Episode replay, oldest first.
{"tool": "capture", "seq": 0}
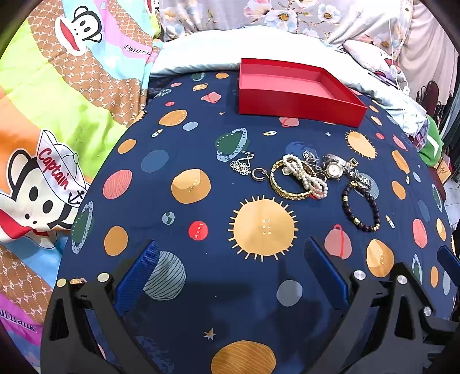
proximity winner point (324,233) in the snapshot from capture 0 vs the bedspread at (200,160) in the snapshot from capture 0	point (324,233) in the snapshot from capture 0
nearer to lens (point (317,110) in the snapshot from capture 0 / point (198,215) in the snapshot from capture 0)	point (198,215) in the snapshot from capture 0
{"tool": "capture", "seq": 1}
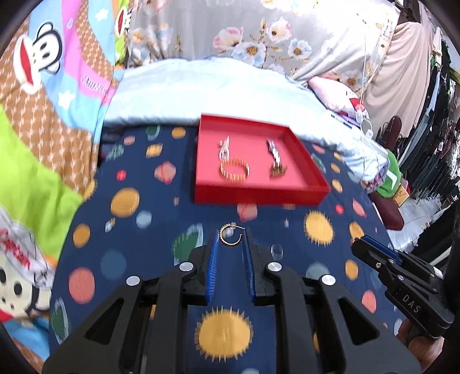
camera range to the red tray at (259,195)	278 mm
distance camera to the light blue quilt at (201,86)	595 mm
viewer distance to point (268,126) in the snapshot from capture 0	261 mm
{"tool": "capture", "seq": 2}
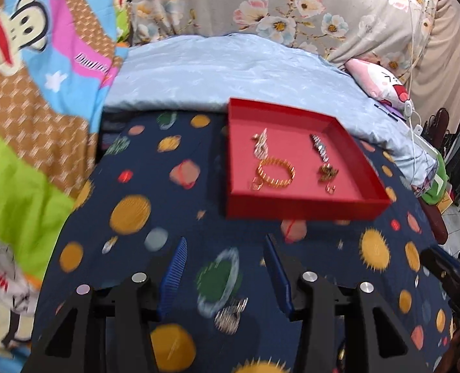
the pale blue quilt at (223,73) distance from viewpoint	488 mm
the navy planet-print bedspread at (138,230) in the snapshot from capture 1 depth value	224 mm
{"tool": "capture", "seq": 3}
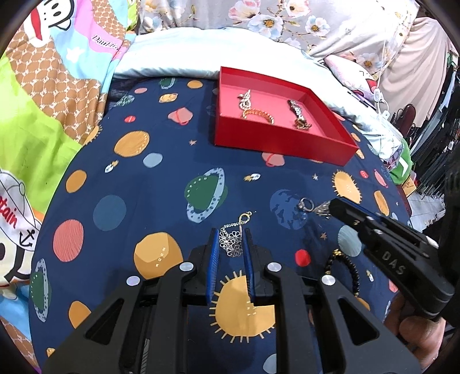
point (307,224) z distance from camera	195 mm
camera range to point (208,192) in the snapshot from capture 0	193 mm
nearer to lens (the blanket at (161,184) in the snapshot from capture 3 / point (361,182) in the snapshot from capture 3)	the blanket at (161,184) in the snapshot from capture 3
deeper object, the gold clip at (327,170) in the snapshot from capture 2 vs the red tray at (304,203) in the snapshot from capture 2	the gold clip
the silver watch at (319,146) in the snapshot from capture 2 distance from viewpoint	352 mm
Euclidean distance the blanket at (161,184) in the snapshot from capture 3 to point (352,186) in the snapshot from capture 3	294 mm
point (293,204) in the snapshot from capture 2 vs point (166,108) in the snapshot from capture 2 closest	point (293,204) in the snapshot from capture 2
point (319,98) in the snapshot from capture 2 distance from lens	489 mm
